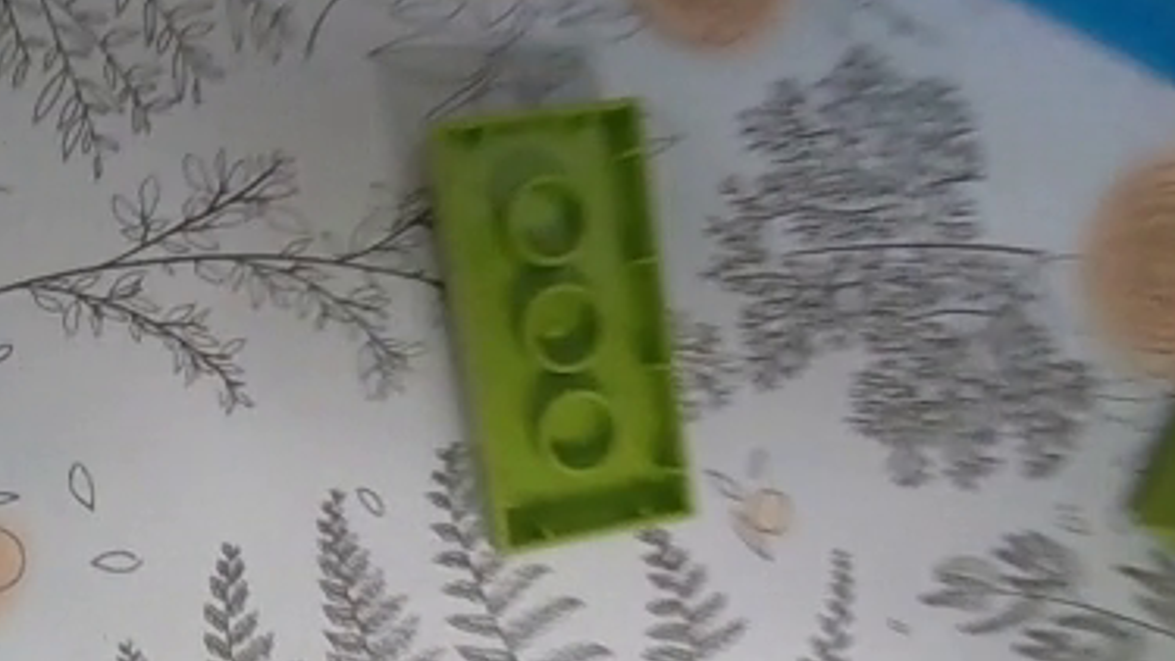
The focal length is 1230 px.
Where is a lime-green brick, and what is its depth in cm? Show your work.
Position in the image: (543, 195)
Edge pixels: (530, 113), (588, 532)
Apparent span = sqrt((588 - 530)^2 + (532 - 113)^2) = 423 px
Physical span: about 6.3 cm
Distance = focal length * physical span / apparent span = 1230 * 6.3 / 423 = 18.3 cm
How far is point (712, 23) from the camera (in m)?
0.195
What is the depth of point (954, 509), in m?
0.216
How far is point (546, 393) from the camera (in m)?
0.186
